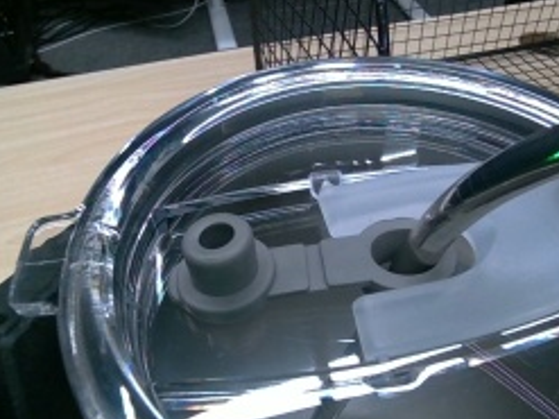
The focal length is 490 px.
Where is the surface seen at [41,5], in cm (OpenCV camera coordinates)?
(-93.6, -81.1, 205.9)

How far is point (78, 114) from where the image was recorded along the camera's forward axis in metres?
0.384

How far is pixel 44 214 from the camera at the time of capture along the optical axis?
30.8 centimetres

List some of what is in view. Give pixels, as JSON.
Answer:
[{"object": "tumbler", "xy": [259, 368]}, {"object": "grey stopper", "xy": [218, 250]}]

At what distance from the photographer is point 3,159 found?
13.74 inches

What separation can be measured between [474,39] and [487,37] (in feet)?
0.051

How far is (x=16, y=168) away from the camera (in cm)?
34.1

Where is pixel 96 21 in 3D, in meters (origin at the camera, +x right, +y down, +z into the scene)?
(-0.698, -0.725, 1.977)

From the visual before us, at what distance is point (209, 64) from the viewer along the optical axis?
429 mm

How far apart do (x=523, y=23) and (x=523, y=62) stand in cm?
7.8

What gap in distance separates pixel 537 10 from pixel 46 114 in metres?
0.474

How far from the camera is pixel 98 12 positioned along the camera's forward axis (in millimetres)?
2042

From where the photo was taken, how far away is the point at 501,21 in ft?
1.532

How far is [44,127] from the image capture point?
0.373 meters

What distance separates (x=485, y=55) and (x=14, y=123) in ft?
1.270

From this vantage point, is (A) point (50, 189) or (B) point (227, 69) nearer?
(A) point (50, 189)
